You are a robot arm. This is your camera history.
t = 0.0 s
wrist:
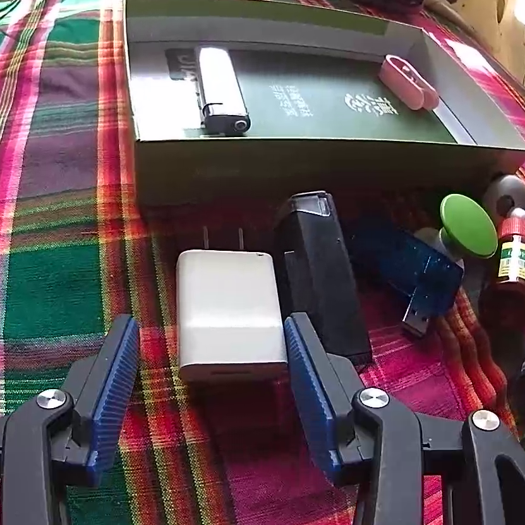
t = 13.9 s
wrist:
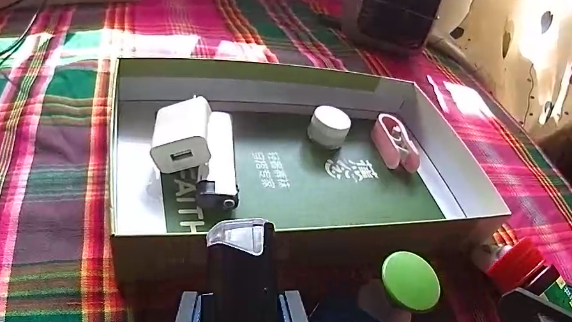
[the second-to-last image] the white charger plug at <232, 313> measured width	0.03 meters
